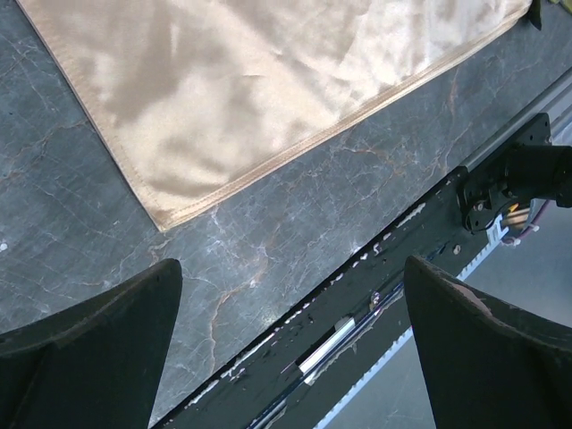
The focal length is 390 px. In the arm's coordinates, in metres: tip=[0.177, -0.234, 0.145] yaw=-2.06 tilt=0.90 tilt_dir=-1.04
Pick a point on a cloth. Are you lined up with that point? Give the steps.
Cloth: pixel (217, 82)
Spot straight below the gripper: (182, 218)
Offset right in the image ≈ 0.028 m
Offset up in the image ≈ 0.091 m
Image right, in the arm's axes = (cos(yaw), sin(yaw)) = (cos(-2.06), sin(-2.06)) = (-0.470, -0.883)
Image up, in the arm's axes = (-sin(yaw), cos(yaw)) = (0.883, -0.470)
Move = offset right × image right + offset up × image up = 0.028 × (-0.470, -0.883) + 0.091 × (0.883, -0.470) = (0.067, -0.067) m
New position = tip + move = (0.177, -0.234) + (0.067, -0.067) = (0.244, -0.301) m
Length of the move = √(0.067² + (-0.067)²) = 0.095 m
Lined up (within 0.02 m)? 0.095 ≥ 0.02, so no
